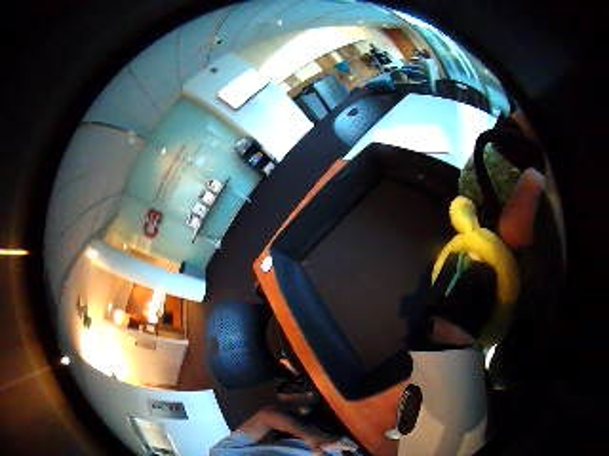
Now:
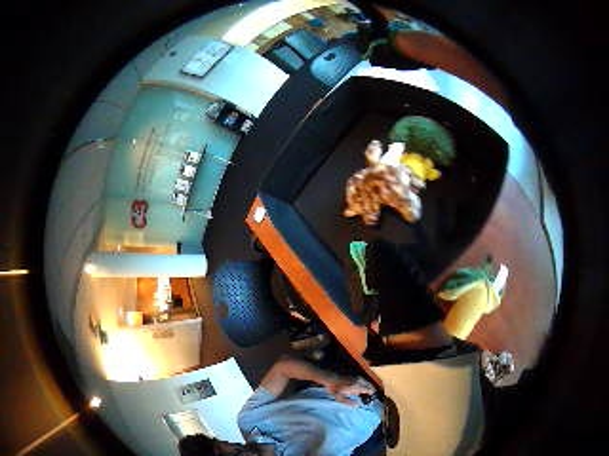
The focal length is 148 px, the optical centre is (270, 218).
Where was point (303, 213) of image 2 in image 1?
[312, 272]
